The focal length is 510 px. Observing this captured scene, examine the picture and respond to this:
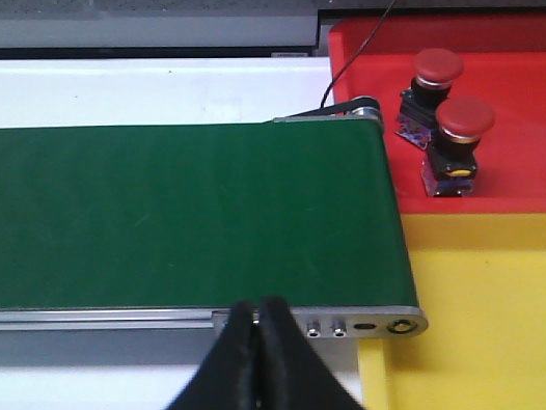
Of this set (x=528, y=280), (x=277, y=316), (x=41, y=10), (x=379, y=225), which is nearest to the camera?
(x=277, y=316)

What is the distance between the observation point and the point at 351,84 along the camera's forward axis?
487mm

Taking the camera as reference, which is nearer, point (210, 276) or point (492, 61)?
point (210, 276)

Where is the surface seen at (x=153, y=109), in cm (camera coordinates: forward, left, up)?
(49.1, 11.6, 9.2)

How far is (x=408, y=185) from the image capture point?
1.372 feet

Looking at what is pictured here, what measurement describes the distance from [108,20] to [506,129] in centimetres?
39.6

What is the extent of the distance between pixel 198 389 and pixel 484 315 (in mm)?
307

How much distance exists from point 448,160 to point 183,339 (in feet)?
0.742

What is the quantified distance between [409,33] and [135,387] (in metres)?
0.415

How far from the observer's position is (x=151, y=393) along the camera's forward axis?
315 millimetres

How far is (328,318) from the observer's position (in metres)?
0.272

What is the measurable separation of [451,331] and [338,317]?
10.4cm

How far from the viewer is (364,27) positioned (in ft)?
1.690

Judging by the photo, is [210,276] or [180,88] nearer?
[210,276]

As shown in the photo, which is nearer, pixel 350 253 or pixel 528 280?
pixel 350 253

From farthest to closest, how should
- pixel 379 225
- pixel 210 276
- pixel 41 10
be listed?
pixel 41 10
pixel 379 225
pixel 210 276

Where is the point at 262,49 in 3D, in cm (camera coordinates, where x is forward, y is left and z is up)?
(54.8, 1.2, 16.7)

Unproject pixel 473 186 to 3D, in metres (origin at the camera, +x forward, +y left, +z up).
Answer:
(0.415, -0.160, 0.015)

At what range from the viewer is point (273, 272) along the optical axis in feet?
0.944

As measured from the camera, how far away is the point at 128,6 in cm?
49.3

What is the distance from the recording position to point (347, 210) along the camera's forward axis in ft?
1.036

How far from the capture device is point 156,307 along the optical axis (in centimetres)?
27.6

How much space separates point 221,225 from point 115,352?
11.2 cm
